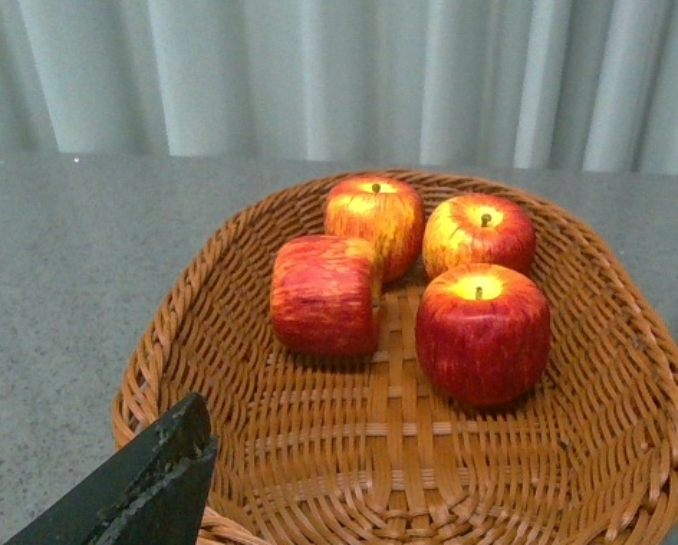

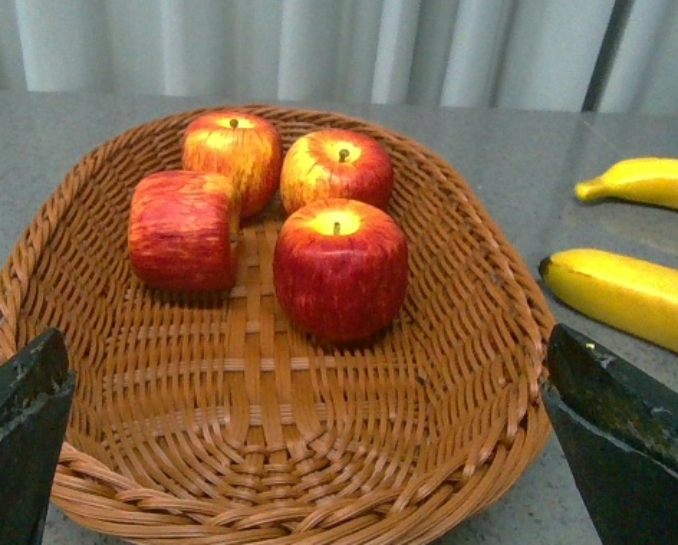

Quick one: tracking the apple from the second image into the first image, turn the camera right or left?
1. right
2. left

1. right

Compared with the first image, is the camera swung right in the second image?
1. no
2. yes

2. yes

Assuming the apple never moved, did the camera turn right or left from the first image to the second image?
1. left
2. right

2. right

